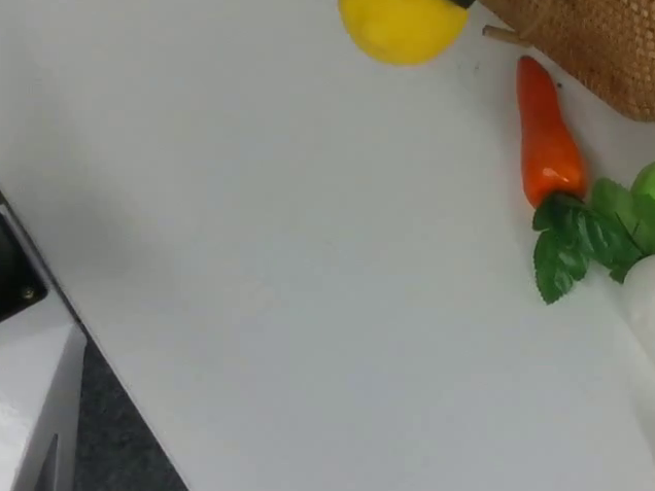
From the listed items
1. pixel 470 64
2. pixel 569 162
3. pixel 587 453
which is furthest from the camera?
pixel 470 64

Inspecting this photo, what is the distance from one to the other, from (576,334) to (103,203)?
12.61 inches

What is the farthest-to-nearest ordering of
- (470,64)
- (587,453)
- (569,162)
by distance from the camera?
(470,64), (569,162), (587,453)

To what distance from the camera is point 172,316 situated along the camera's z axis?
23.02 inches

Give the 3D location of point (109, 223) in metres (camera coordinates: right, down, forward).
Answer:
(-0.138, -0.013, 0.635)

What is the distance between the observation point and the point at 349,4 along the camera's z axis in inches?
19.18

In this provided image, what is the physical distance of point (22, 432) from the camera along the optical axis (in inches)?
22.76

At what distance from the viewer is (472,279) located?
566 millimetres

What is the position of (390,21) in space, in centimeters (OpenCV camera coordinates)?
(3.2, -11.2, 47.6)

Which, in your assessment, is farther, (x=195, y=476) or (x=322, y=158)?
(x=322, y=158)

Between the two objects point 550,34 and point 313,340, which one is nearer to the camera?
point 313,340

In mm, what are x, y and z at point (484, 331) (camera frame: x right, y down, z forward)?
(92, 51, 542)

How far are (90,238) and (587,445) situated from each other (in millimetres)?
341

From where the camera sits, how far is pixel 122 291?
23.68 inches

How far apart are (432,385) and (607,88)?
0.248 m

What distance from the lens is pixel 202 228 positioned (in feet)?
2.038

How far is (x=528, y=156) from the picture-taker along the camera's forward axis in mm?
575

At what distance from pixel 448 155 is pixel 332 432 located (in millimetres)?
211

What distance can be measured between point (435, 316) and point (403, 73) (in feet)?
0.680

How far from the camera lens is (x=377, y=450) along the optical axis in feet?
1.672

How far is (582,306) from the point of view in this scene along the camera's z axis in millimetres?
542

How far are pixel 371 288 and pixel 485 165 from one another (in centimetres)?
12.0

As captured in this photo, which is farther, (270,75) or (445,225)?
(270,75)
